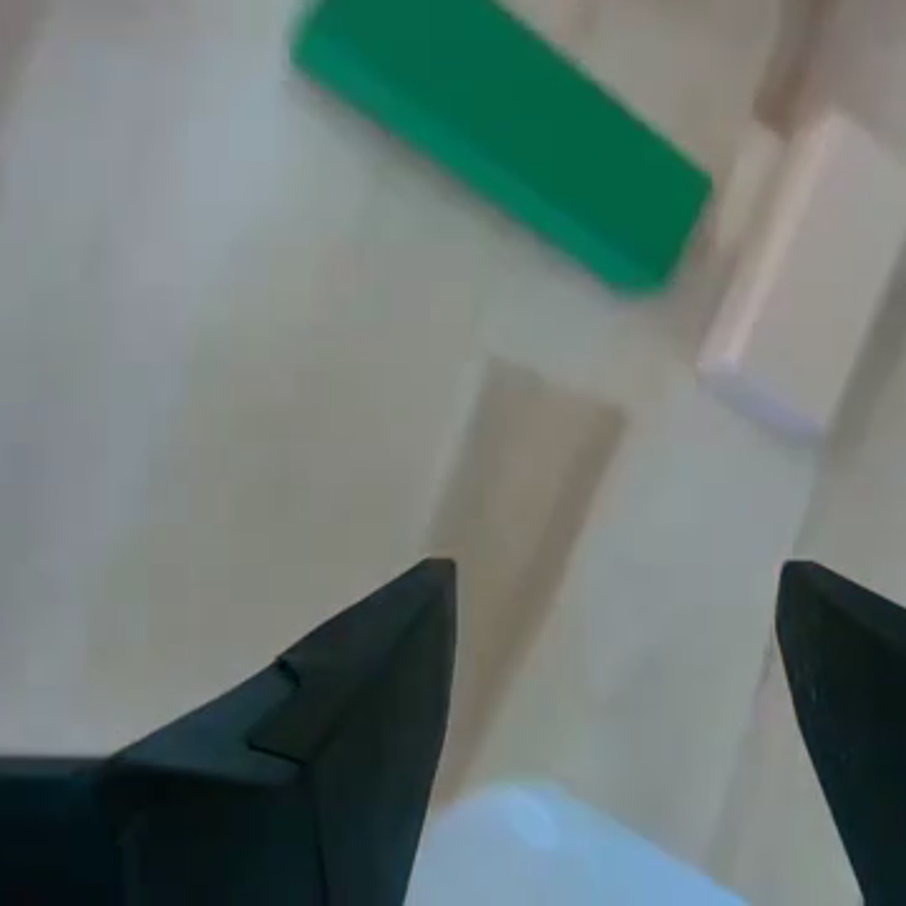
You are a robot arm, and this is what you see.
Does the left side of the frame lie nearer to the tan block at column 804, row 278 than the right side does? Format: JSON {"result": "no"}
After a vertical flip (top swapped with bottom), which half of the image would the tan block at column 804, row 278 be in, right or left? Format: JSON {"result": "right"}
